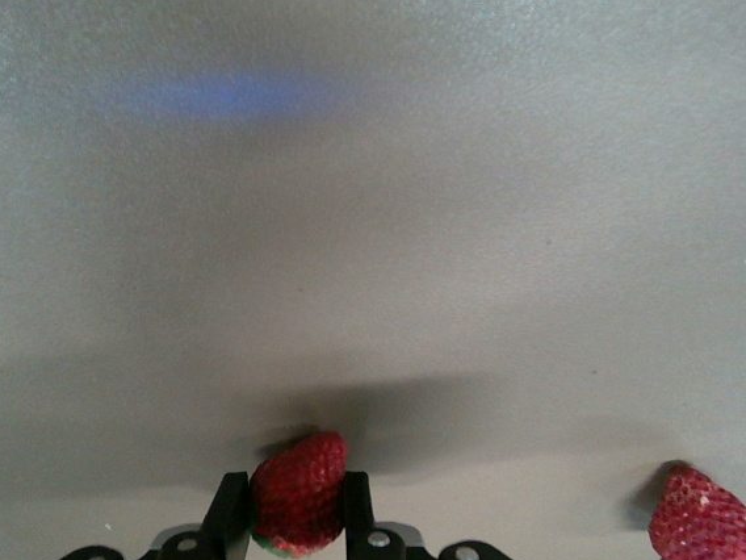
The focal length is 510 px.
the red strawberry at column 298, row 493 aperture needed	2.7cm
